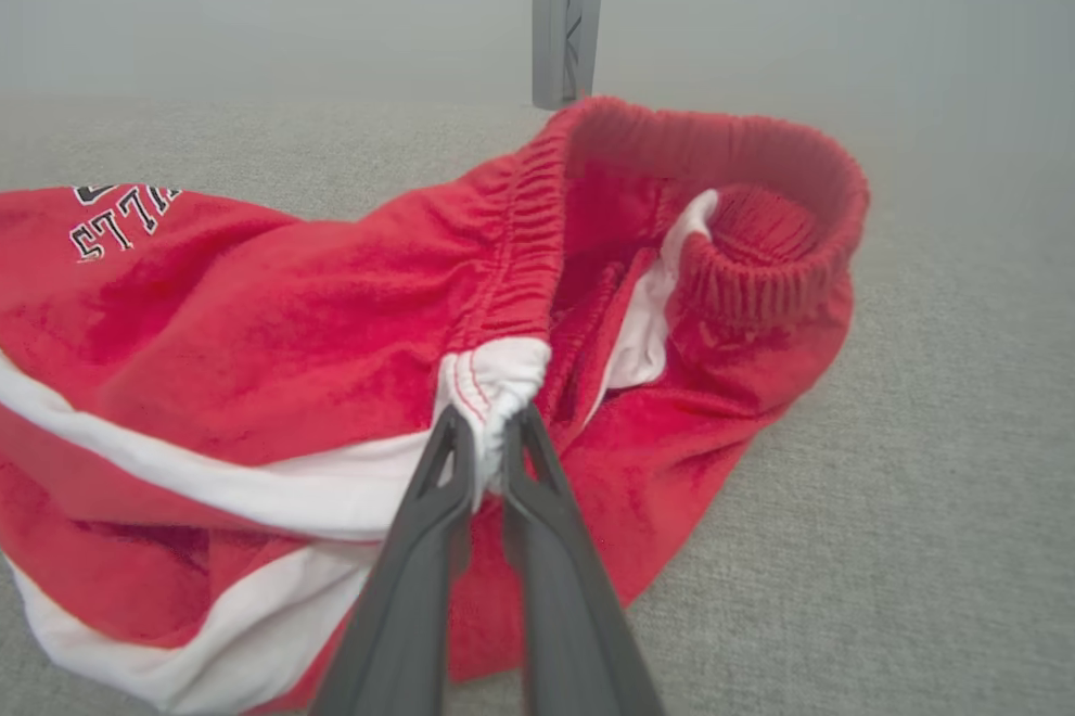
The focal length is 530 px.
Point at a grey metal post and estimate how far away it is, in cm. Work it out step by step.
Location: (568, 22)
Edge pixels: (532, 22), (598, 22)
Apparent span = 598 − 532 = 66 px
Real span ≈ 6.8 cm
Depth = focal length × real span / apparent span = 530 × 6.8 / 66 = 54.6 cm
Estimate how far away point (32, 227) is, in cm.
19.2
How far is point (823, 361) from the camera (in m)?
0.132
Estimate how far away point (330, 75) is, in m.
0.634
